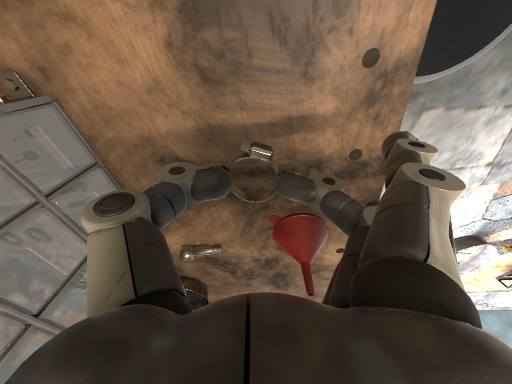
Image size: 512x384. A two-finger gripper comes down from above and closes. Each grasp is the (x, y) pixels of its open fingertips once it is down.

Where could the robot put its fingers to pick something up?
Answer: [[196, 238], [207, 256]]

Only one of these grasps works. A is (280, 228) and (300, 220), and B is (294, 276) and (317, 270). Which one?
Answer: B

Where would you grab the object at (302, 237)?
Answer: [[293, 275], [320, 270]]

